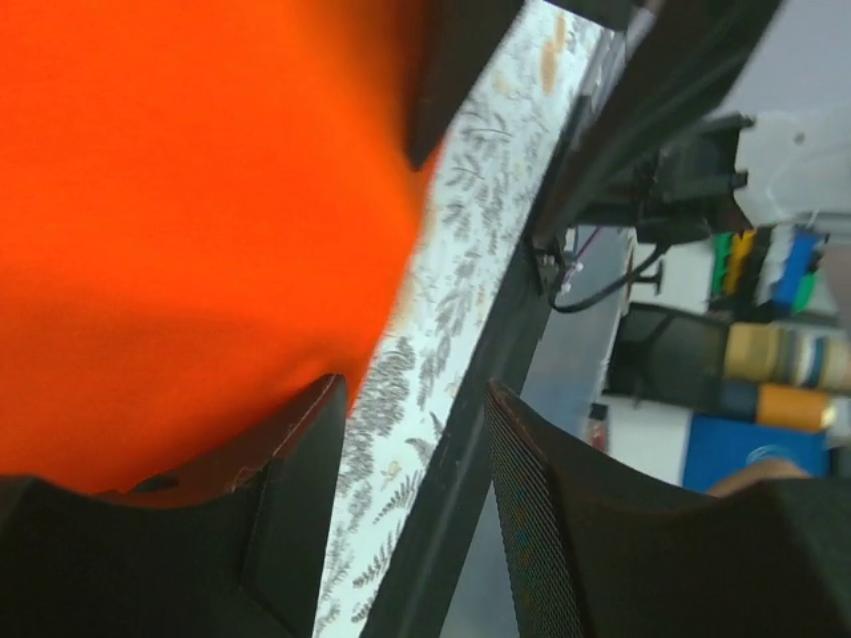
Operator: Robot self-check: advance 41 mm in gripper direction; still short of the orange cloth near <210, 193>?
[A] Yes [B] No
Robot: B
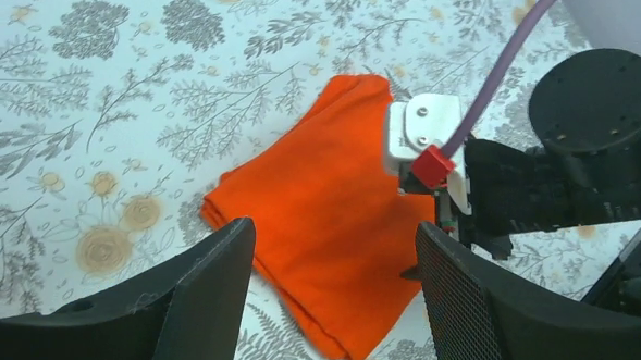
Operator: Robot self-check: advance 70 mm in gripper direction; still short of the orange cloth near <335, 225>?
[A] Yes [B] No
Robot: A
